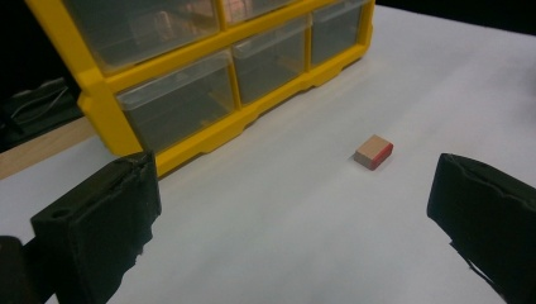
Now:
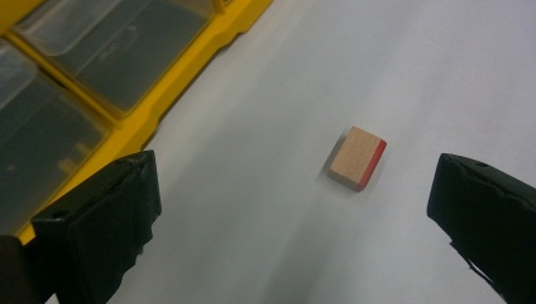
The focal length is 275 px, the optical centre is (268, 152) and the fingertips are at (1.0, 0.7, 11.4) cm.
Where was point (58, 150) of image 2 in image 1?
[204, 115]
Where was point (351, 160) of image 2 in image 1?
[369, 149]
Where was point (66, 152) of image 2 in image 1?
[207, 117]
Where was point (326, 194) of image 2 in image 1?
[349, 169]
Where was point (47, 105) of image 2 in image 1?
[220, 84]
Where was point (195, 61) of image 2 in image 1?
[286, 91]
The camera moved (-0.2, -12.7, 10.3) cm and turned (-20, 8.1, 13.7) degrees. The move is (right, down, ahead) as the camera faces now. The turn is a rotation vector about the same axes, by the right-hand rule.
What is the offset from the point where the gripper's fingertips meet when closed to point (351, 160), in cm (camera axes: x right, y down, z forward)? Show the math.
Same point in image 1: (369, 149)
Lens distortion: small
With the camera's turn undone = (369, 149) rotated by (20, -8.1, -13.7) degrees = (318, 31)
Parallax in y = 31 - 160 = -129 px
Pixels from centre = 31 - 152 = -121 px
Depth = (focal length · move down - pixels from centre · move ahead) / parallax = (275 · (-12.7) - (-121) · 10.3) / (-129) = (-3492.5 - (-1246.3)) / (-129) = -2246.2 / (-129) = 17.4 cm
Right of the camera = (x - centre x) · depth / focal length = (351 - 268) · 17.4 / 275 = 5.3 cm
Down from the camera = (y - centre y) · depth / focal length = (160 - 152) · 17.4 / 275 = 0.5 cm
Offset = (right, down, depth) - fingertips = (5.3, 0.5, 17.4) - (1.0, 0.7, 11.4) = (4.3, -0.2, 6.0) cm
Between the fingers? no
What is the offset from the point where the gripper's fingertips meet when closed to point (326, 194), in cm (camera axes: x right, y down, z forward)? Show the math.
Same point in image 1: (349, 169)
Lens distortion: small
With the camera's turn undone = (349, 169) rotated by (20, -8.1, -13.7) degrees = (301, 57)
Parallax in y = 57 - 194 = -137 px
Pixels from centre = 57 - 152 = -95 px
Depth = (focal length · move down - pixels from centre · move ahead) / parallax = (275 · (-12.7) - (-95) · 10.3) / (-137) = (-3492.5 - (-978.5)) / (-137) = -2514 / (-137) = 18.4 cm
Right of the camera = (x - centre x) · depth / focal length = (326 - 268) · 18.4 / 275 = 3.9 cm
Down from the camera = (y - centre y) · depth / focal length = (194 - 152) · 18.4 / 275 = 2.8 cm
Offset = (right, down, depth) - fingertips = (3.9, 2.8, 18.4) - (1.0, 0.7, 11.4) = (2.9, 2.1, 7.0) cm
Between the fingers? no
